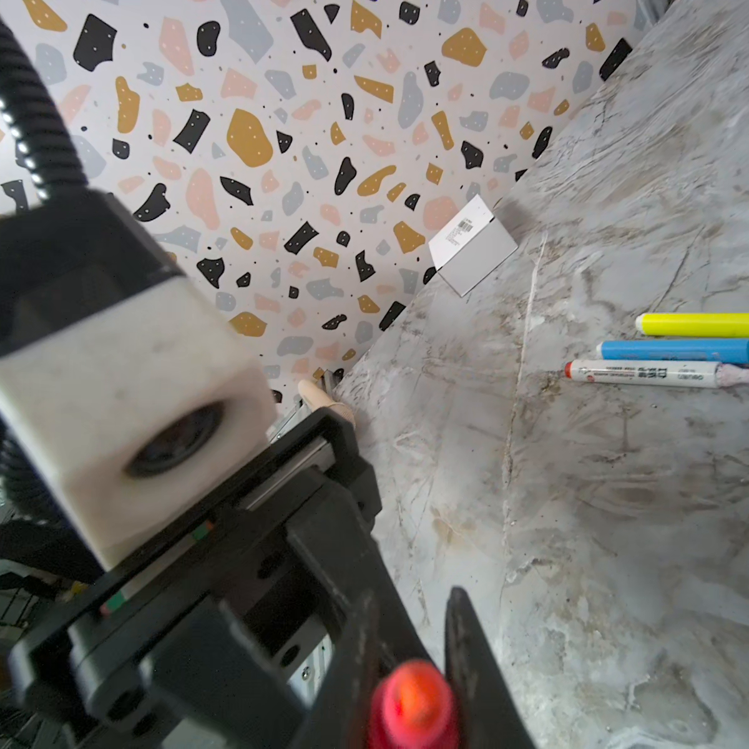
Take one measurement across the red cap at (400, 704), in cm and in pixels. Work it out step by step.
Actual size: about 1.2 cm
Edge pixels: (372, 704), (454, 704)
Size in the image = 454 - 372 = 82 px
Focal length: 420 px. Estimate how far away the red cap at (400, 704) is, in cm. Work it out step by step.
Depth = focal length * actual size / size in the image = 420 * 1.2 / 82 = 6.1 cm
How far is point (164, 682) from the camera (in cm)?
9.1
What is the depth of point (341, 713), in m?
0.060
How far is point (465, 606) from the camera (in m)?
0.081
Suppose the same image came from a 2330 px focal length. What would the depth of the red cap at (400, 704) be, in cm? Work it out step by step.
Depth = focal length * actual size / size in the image = 2330 * 1.2 / 82 = 34.1 cm
